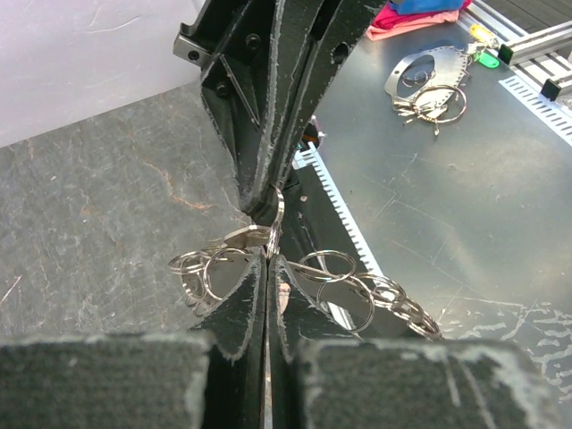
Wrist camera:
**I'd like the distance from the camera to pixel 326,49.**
16.8 centimetres

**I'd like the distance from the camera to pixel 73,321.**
51.9 centimetres

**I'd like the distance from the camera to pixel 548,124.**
59.8 centimetres

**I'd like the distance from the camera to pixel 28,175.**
71.0 centimetres

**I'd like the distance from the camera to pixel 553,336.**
42.4 centimetres

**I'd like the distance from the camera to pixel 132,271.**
55.2 centimetres

